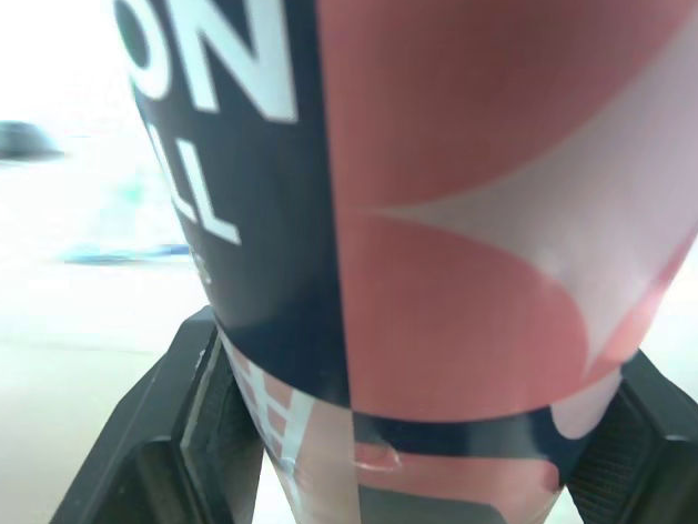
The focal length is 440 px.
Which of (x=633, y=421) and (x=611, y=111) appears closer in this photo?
(x=611, y=111)

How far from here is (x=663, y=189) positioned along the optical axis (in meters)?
0.044

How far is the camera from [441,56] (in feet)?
0.114

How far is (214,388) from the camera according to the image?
62 millimetres

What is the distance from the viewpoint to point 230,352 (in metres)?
0.058

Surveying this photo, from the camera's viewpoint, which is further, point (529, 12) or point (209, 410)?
point (209, 410)

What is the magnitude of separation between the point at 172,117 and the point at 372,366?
0.036 metres

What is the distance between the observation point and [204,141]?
0.145 feet

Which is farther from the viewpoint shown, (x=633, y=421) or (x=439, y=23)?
(x=633, y=421)

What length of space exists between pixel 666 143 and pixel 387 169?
2.7 cm

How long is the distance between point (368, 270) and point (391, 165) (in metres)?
0.011

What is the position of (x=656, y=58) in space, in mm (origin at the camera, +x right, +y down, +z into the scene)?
(26, -17, 36)

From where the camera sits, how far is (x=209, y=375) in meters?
0.063

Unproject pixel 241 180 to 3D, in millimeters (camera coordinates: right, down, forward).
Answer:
(-11, -8, 44)

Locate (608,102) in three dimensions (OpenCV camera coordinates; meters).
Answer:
(0.023, -0.014, 0.038)

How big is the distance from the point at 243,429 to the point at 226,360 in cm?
1.1

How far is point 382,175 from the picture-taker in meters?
0.040

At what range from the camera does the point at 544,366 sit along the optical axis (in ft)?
0.173

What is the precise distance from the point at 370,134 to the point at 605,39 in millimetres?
21

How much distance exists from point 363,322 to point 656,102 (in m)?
0.035

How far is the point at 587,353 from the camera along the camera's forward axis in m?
0.054
